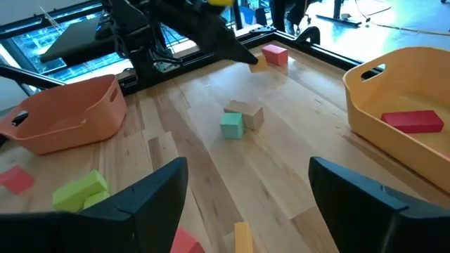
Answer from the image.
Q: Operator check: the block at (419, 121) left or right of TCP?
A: Right.
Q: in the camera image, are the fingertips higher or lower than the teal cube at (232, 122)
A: Lower.
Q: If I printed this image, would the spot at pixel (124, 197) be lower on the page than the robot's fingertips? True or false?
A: True.
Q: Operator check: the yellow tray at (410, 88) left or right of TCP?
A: Right.
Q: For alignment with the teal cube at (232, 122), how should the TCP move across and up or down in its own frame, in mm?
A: 6 mm to the left, 62 mm down.
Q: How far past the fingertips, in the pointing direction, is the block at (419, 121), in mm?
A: 182 mm.
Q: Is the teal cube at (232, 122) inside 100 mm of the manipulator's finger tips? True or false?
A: False.
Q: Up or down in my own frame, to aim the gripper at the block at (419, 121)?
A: Down.
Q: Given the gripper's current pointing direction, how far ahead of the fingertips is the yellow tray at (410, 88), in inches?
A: 9.7 in.
